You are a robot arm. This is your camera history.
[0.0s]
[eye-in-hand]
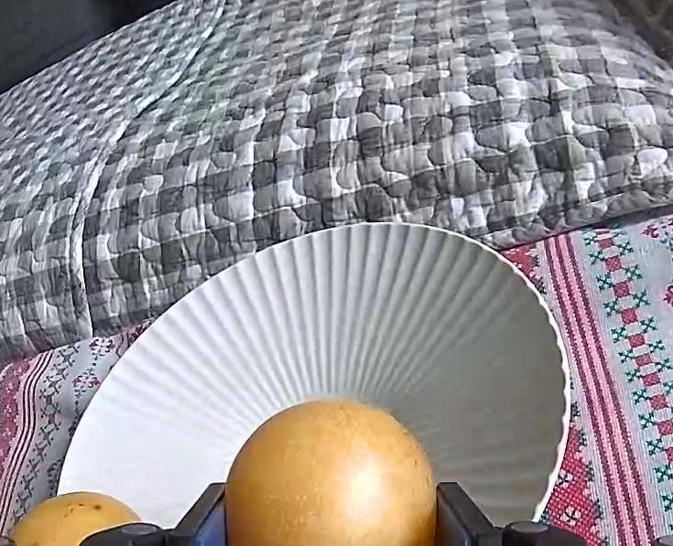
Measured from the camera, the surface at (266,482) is 0.12 meters away.
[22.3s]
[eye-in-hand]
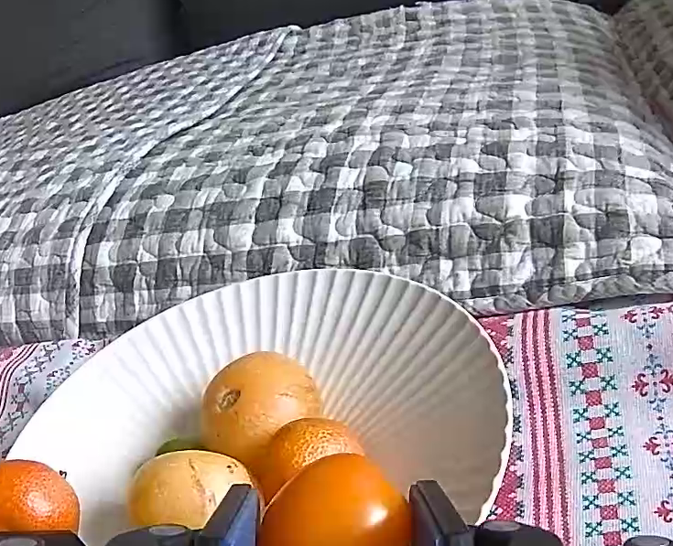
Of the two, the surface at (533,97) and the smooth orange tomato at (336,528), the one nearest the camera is the smooth orange tomato at (336,528).
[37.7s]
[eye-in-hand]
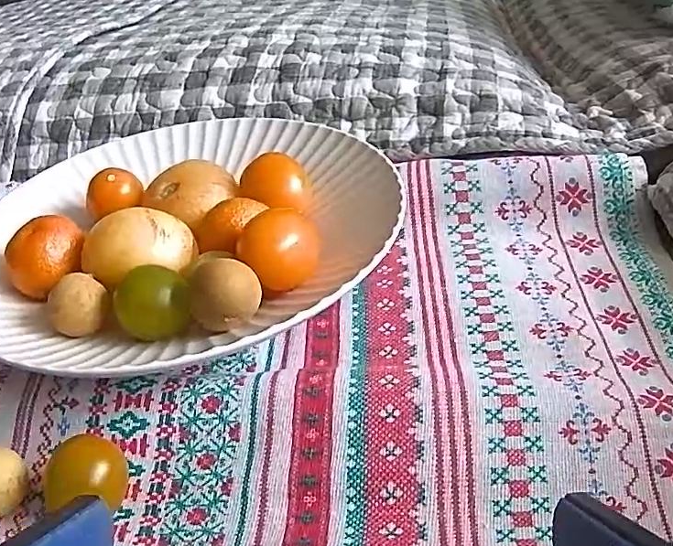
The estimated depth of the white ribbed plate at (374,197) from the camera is 0.30 meters.
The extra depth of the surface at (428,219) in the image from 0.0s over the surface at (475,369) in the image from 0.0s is 0.07 meters.
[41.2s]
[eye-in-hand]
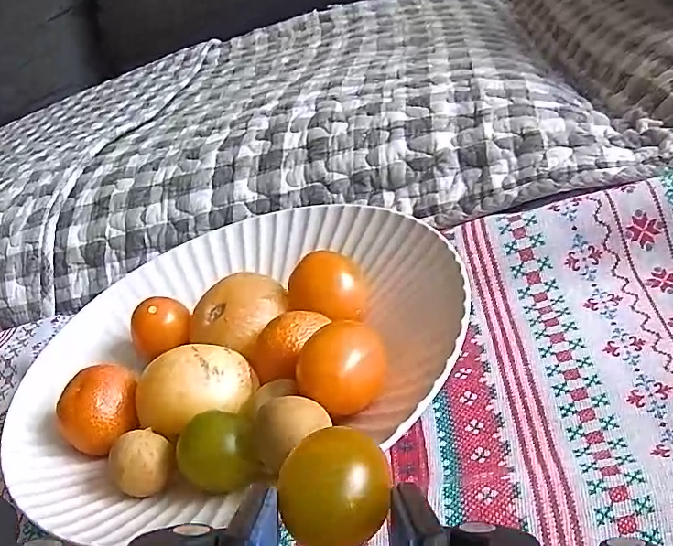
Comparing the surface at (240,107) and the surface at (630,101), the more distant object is the surface at (240,107).
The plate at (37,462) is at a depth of 0.26 meters.
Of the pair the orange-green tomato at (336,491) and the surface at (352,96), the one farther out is the surface at (352,96).
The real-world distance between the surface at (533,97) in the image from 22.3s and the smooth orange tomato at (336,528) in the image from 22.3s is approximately 0.36 meters.
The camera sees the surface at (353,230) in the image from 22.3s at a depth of 0.35 meters.
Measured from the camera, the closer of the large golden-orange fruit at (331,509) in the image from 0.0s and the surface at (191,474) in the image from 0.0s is the large golden-orange fruit at (331,509) in the image from 0.0s.
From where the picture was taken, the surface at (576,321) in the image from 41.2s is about 0.27 meters away.
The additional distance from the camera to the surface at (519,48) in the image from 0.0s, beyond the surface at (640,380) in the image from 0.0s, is 0.12 meters.
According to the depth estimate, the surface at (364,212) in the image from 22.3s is 0.35 meters from the camera.
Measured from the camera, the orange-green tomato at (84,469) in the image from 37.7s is 0.20 meters away.
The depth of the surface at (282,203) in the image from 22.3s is 0.37 meters.
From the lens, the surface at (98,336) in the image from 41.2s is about 0.33 meters away.
